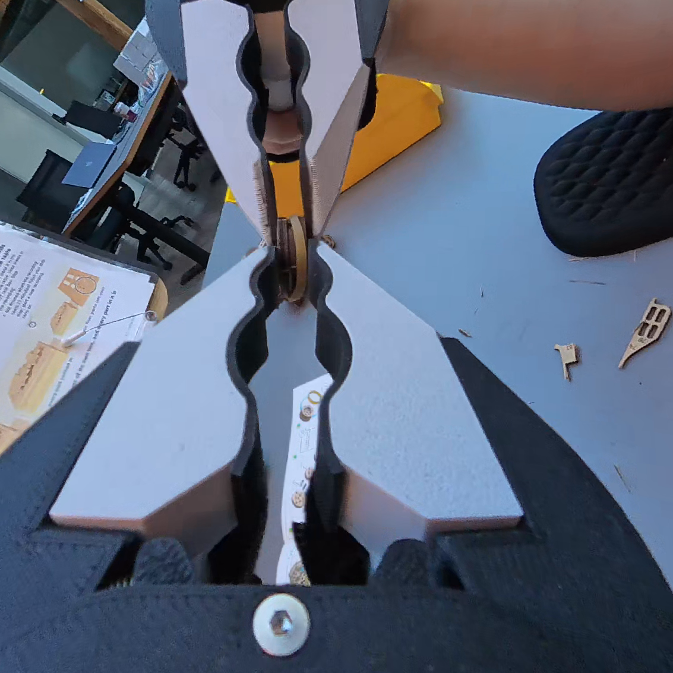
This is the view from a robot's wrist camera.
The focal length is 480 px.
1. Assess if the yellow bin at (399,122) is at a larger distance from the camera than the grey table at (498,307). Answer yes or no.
yes
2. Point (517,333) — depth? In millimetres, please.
That's 372 mm.
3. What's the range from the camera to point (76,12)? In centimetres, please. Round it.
The depth is 385 cm.
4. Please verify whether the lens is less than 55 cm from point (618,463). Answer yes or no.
yes
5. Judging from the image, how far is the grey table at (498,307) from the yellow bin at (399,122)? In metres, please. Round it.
About 0.27 m.
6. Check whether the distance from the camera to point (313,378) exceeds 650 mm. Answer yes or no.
no
